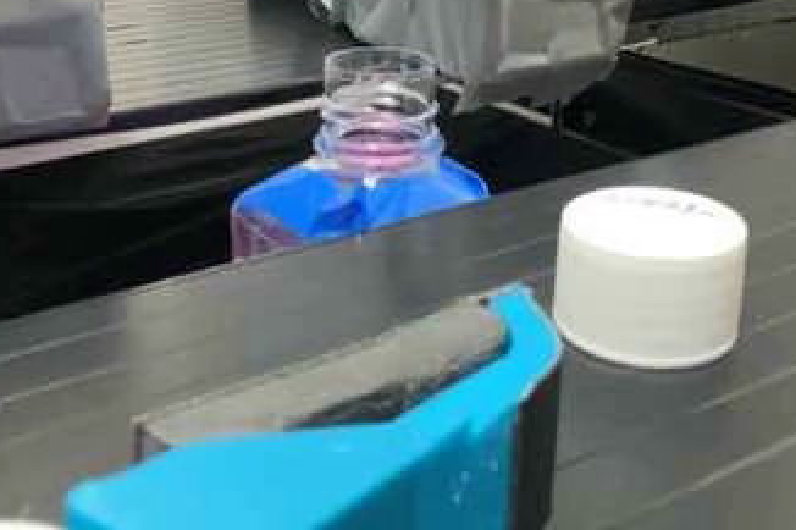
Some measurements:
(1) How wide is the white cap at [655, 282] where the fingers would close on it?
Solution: 3.8 cm
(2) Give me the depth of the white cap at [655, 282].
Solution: 21.1 cm
